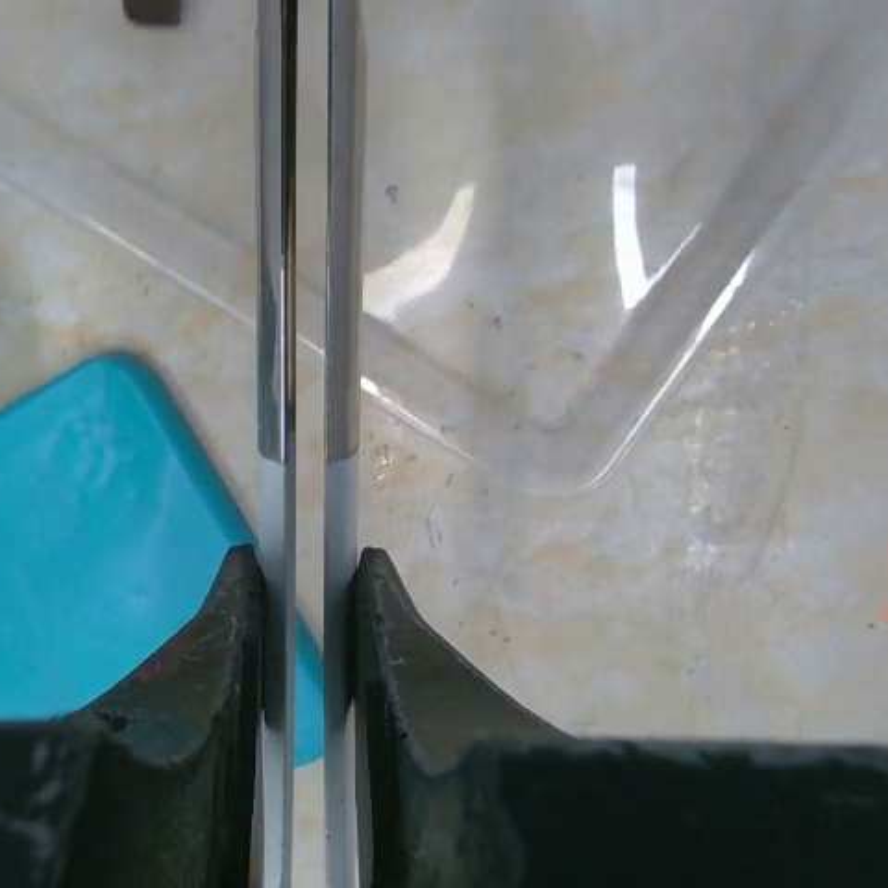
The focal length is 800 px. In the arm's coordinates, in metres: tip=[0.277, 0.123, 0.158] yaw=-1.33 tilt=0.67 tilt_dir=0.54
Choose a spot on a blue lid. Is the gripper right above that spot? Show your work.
Blue lid: pixel (26, 554)
Spot straight below the gripper: (419, 414)
Error right in the picture ~ -0.159 m
Error up in the picture ~ -0.066 m
Picture right, in the arm's axes = (cos(yaw), sin(yaw)) = (cos(-1.33), sin(-1.33)) = (0.238, -0.971)
Picture up, in the arm's axes = (-sin(yaw), cos(yaw)) = (0.971, 0.238)
Move = error right * picture right + error up * picture up = -0.159 * (0.238, -0.971) + (-0.066) * (0.971, 0.238) = (-0.102, 0.139) m
Target = tip + move = (0.277, 0.123) + (-0.102, 0.139) = (0.175, 0.262) m
Length of the move = sqrt((-0.102)**2 + 0.139**2) = 0.172 m
Lined up (within 0.02 m)? 0.172 >= 0.02, so no
